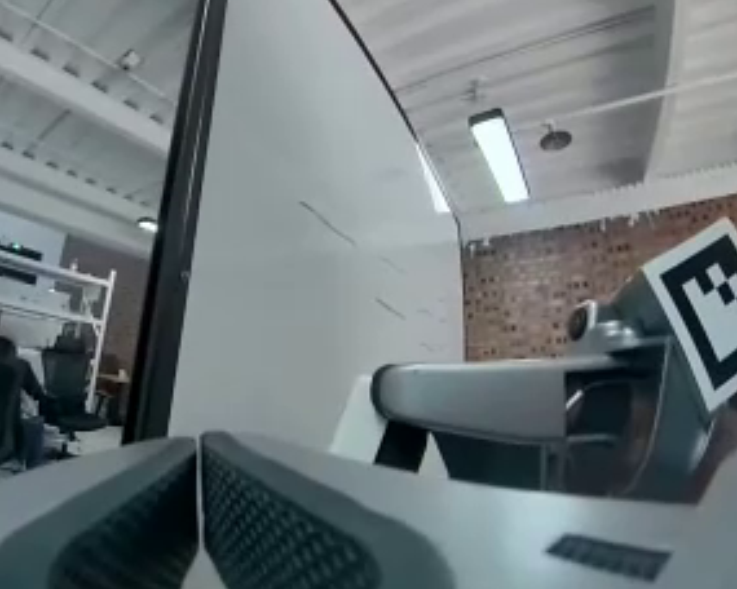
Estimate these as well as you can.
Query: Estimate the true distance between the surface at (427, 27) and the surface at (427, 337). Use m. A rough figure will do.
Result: 2.1
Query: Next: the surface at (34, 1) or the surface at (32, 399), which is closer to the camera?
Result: surface at (34, 1)
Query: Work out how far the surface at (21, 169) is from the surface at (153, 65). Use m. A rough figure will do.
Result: 2.4
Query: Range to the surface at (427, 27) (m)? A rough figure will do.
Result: 2.1
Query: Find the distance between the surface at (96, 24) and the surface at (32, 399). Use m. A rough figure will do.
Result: 3.1
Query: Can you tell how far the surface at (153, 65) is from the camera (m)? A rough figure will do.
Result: 2.0
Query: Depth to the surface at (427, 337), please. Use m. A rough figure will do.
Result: 0.8
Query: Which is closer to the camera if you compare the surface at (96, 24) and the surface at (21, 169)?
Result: surface at (96, 24)
